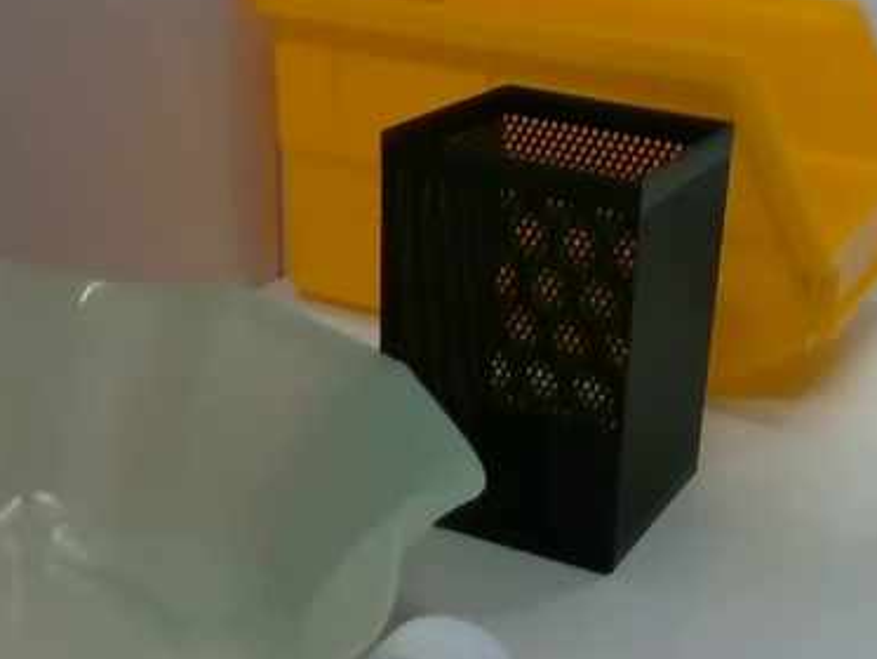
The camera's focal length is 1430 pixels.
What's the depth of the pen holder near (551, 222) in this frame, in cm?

around 34.7 centimeters

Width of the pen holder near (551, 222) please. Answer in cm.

around 9.4 centimeters

